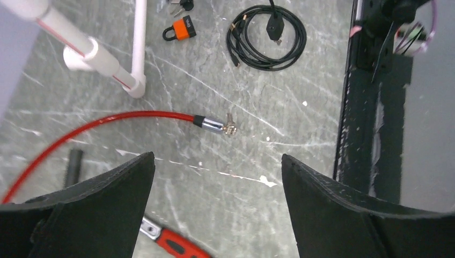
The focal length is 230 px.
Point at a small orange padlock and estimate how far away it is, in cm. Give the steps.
Pixel: (182, 27)
Edges: (163, 37), (193, 24)
Size in pixels = sqrt((193 - 163)**2 + (37 - 24)**2) = 33 px
Actual size ~ 7.5 cm
Depth = focal length * actual size / size in pixels = 230 * 7.5 / 33 = 52.3 cm
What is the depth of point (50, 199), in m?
0.076
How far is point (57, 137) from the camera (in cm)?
48.5
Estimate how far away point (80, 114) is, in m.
0.494
